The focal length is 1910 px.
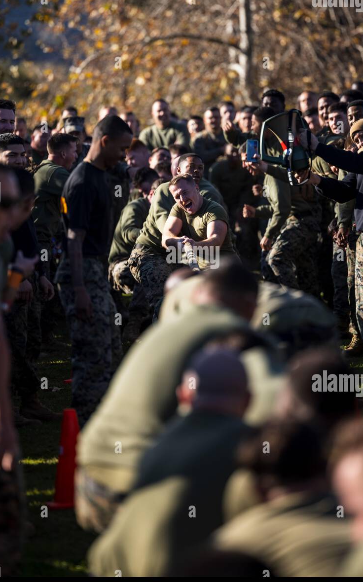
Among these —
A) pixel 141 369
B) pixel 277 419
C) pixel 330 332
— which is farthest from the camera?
pixel 330 332

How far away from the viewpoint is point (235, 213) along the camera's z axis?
26505 millimetres

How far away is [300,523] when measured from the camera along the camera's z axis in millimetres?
6061

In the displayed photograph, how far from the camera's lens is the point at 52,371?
63.1ft

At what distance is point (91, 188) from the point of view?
41.9 feet

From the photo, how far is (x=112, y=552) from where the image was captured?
669cm

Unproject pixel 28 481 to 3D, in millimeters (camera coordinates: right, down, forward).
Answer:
(-1015, 1264, 12687)

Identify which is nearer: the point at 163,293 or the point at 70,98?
the point at 163,293

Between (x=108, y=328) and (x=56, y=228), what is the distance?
6.57 meters

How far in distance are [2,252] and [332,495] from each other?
11.7ft

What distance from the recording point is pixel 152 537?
6.46m

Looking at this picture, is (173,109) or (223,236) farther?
(173,109)

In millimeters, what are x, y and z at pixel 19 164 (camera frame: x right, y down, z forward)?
(-1342, -1047, 15838)

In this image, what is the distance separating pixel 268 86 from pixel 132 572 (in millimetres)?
31949

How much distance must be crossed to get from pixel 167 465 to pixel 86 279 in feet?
20.2

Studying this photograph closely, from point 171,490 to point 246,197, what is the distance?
19828mm

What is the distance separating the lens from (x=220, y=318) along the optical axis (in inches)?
331

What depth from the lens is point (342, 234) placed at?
1861 cm

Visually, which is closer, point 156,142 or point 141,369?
point 141,369

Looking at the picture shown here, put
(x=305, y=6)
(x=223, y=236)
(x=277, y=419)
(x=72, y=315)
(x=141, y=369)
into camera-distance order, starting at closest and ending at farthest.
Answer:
(x=277, y=419) < (x=141, y=369) < (x=72, y=315) < (x=223, y=236) < (x=305, y=6)

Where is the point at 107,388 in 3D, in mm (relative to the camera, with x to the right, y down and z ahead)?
(-504, 670, 13039)

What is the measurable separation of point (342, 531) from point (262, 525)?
260 millimetres

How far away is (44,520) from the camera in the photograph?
37.2ft
